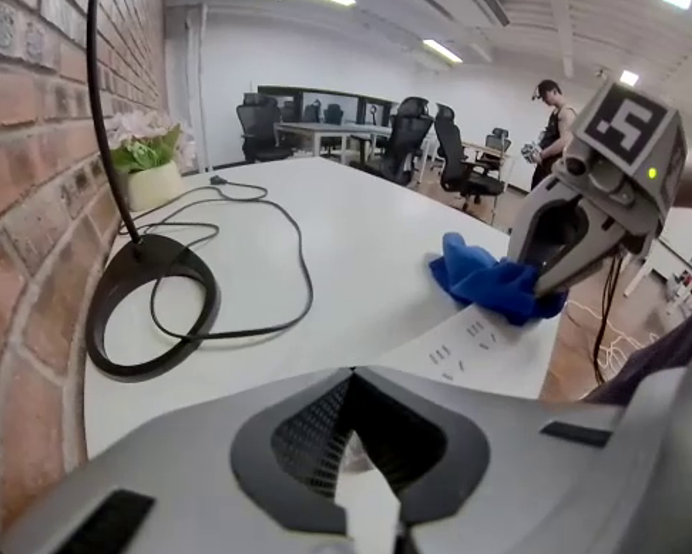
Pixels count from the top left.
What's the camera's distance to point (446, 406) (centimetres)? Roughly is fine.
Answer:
6
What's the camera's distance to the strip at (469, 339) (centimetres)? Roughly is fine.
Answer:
14
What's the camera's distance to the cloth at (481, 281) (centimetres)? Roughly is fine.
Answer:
17
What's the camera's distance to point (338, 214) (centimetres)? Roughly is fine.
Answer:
35
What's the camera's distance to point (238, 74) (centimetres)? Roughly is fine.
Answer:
227
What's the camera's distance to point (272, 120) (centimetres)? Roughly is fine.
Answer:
238
